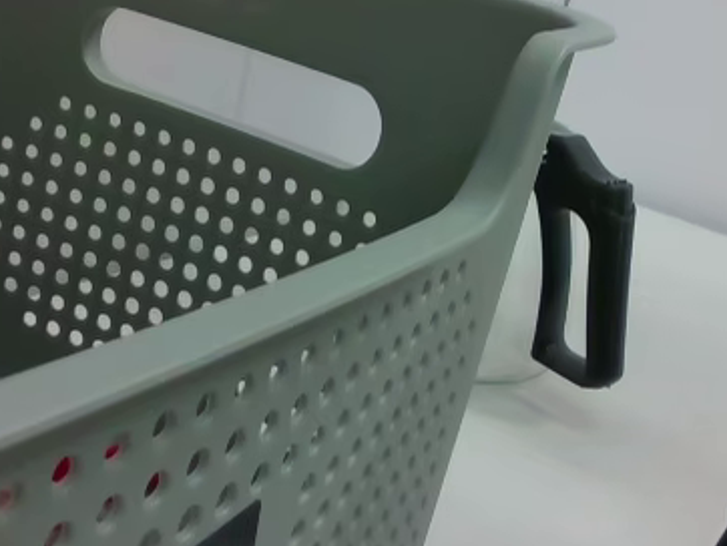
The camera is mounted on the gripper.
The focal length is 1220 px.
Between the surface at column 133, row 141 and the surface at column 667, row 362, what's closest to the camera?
surface at column 133, row 141
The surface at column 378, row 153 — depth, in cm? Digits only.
36.5
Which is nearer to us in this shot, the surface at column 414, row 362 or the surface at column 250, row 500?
surface at column 250, row 500
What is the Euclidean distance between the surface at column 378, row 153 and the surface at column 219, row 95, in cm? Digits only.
30.6
